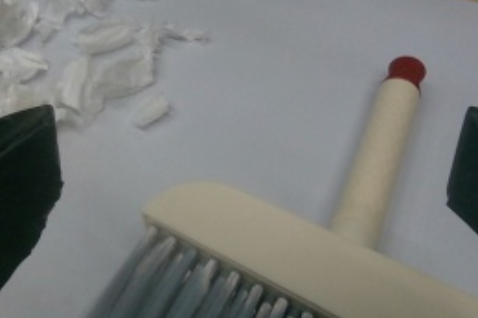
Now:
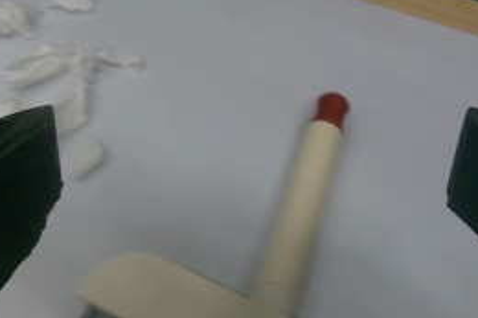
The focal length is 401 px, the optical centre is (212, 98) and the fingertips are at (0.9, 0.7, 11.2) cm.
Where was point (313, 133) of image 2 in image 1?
[388, 89]
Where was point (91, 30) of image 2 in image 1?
[158, 12]
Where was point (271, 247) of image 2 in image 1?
[348, 188]
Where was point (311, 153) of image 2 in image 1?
[387, 104]
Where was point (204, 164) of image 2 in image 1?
[272, 119]
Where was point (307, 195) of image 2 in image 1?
[386, 141]
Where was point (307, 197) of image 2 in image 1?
[386, 143]
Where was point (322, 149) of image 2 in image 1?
[399, 102]
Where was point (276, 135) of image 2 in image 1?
[347, 97]
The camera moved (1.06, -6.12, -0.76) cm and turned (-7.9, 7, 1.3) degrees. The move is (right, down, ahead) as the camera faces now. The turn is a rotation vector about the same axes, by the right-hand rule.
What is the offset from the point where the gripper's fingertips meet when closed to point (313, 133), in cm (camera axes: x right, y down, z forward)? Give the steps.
Match in image 1: (388, 89)
Lens distortion: small
With the camera's turn undone = (388, 89) rotated by (7.9, -7, -1.3) degrees = (333, 31)
Disparity in y = 31 - 133 = -102 px
Pixels from centre = 31 - 98 = -67 px
Depth = (focal length * move down - pixels from centre * move ahead) / disparity = (401 * (-6.12) - (-67) * (-0.76)) / (-102) = (-2454.12 - 50.92) / (-102) = -2505.04 / (-102) = 24.6 cm
Right of the camera = (x - centre x) * depth / focal length = (313 - 212) * 24.6 / 401 = 6.2 cm
Down from the camera = (y - centre y) * depth / focal length = (133 - 98) * 24.6 / 401 = 2.1 cm
Offset = (right, down, depth) - fingertips = (6.2, 2.1, 24.6) - (0.9, 0.7, 11.2) = (5.3, 1.4, 13.4) cm
Between the fingers? no
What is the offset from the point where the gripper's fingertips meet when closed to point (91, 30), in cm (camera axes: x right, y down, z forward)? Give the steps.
Match in image 1: (158, 12)
Lens distortion: small
With the camera's turn undone = (158, 12) rotated by (7.9, -7, -1.3) degrees = (101, -49)
Disparity in y = -49 - 30 = -79 px
Pixels from centre = -49 - 98 = -147 px
Depth = (focal length * move down - pixels from centre * move ahead) / disparity = (401 * (-6.12) - (-147) * (-0.76)) / (-79) = (-2454.12 - 111.72) / (-79) = -2565.84 / (-79) = 32.5 cm
Right of the camera ≈ -9.9 cm
Down from the camera ≈ -5.6 cm
Offset = (right, down, depth) - fingertips = (-9.9, -5.6, 32.5) - (0.9, 0.7, 11.2) = (-10.8, -6.3, 21.3) cm
Between the fingers? no
